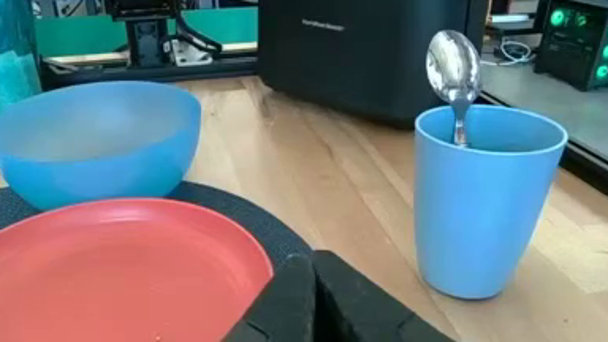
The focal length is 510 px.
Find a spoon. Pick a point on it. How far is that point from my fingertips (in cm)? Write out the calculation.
Where the fingertips would meet: at (300, 285), depth ≈ 10.9 cm
Spoon: at (453, 73), depth ≈ 32.0 cm
Forward = object depth - fingertip depth = 32.0 - 10.9 = 21.1 cm
Right of the fingertips ≈ 11.7 cm
Down from the fingertips ≈ -9.6 cm
Total distance = √(forward² + right² + down²) = √(21.1² + 11.7² + (-9.6)²) = 26.0 cm
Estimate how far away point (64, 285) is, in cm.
32.2
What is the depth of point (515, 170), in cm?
25.7
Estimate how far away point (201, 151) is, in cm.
51.9
